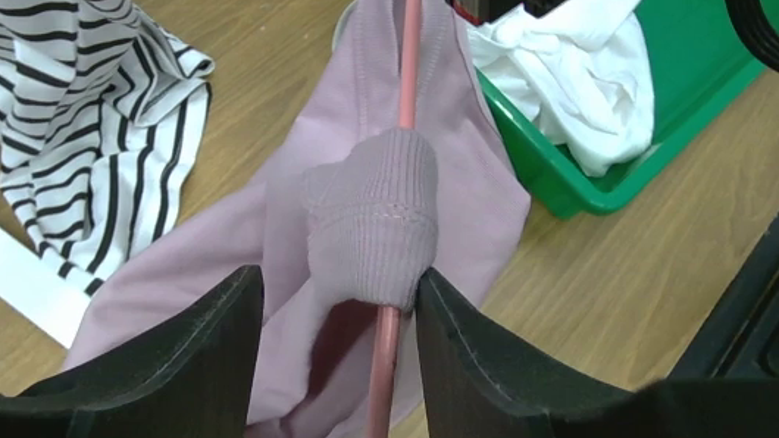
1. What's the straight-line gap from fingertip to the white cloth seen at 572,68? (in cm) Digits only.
33.7
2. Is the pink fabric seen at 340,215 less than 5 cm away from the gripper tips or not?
Yes.
